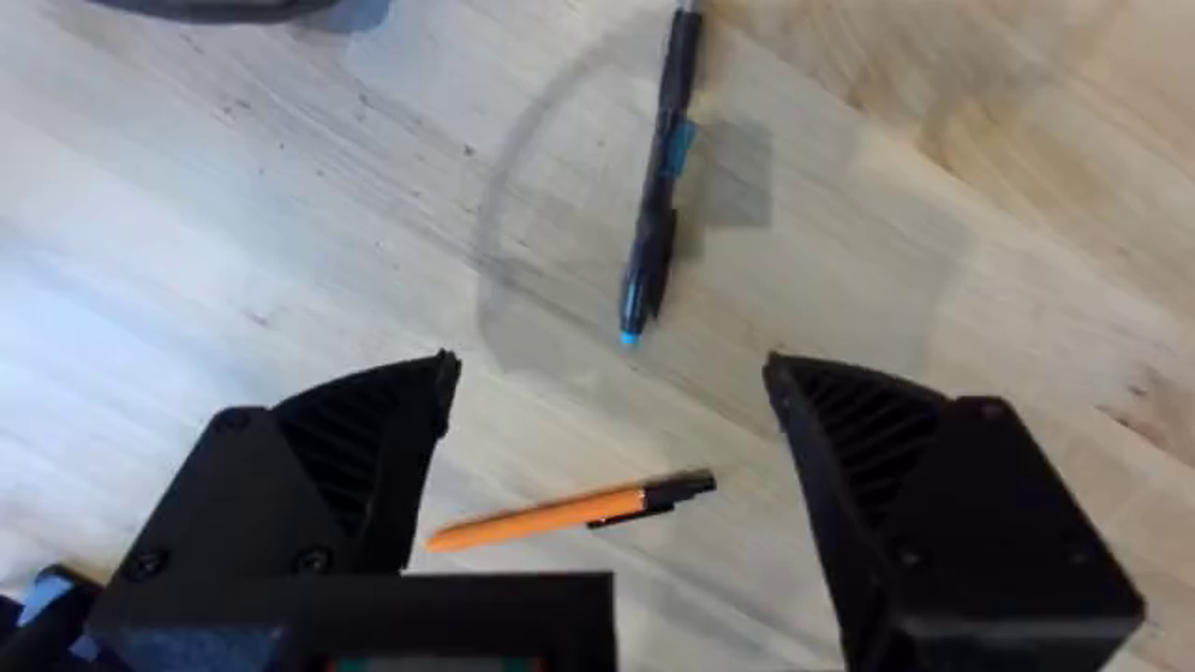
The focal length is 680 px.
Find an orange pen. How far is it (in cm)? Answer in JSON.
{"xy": [607, 506], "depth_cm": 32.6}
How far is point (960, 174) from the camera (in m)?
0.273
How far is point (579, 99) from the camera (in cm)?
27.2
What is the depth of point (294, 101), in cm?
27.8
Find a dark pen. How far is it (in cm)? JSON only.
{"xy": [645, 280], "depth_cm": 28.5}
